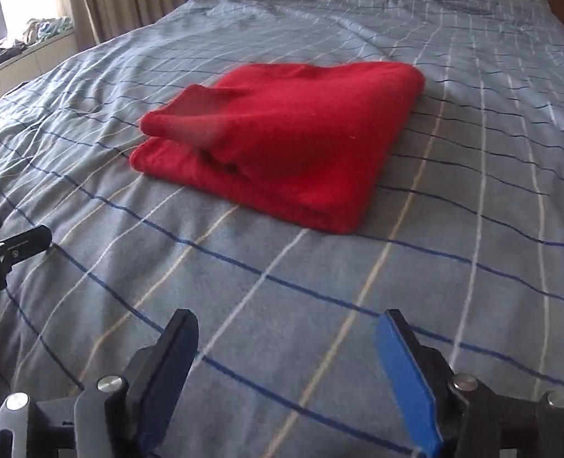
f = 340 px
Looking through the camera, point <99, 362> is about 13.7 centimeters away.
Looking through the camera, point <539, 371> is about 11.1 centimeters away.
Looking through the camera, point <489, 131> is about 26.7 centimeters away.
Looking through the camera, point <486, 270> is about 15.4 centimeters away.
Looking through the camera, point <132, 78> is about 45.3 centimeters away.
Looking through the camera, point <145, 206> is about 21.9 centimeters away.
